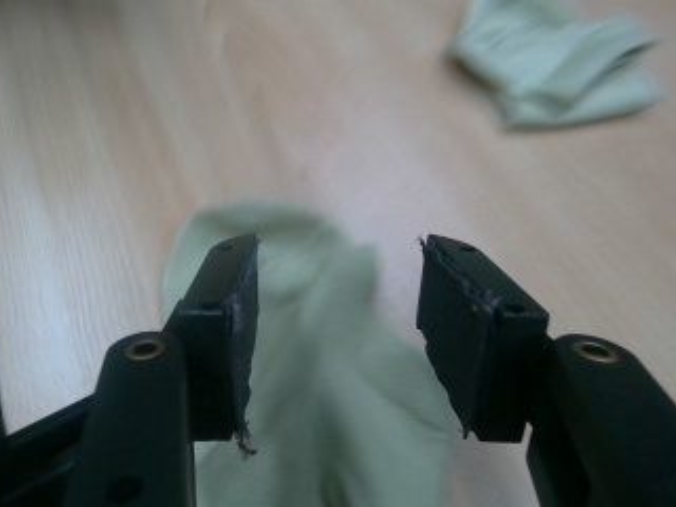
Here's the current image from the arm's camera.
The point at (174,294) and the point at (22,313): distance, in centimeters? I get 5.1 cm.
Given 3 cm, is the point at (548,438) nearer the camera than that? no
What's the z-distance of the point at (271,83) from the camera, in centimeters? It's 21.9 cm away.
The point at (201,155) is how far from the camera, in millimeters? The camera is 192 mm from the point at (201,155).
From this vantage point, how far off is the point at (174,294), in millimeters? Around 159 mm.
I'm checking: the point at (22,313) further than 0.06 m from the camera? yes
